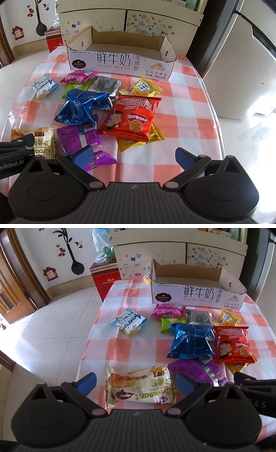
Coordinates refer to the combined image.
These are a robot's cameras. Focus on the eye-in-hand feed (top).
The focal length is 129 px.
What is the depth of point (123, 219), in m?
0.036
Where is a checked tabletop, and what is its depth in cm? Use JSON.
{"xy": [186, 120], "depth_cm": 28.2}
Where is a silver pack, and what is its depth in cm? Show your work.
Location: (105, 86)
Edges: (93, 82), (118, 87)
Span in the image = √((118 - 93)² + (87 - 82)²) = 25 px
Actual span ≈ 5.7 cm
Distance = focal length × actual span / span in the image = 129 × 5.7 / 25 = 29.4 cm
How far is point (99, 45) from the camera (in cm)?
41.3
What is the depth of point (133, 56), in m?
0.279
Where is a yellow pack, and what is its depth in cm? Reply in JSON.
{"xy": [155, 135], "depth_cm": 22.3}
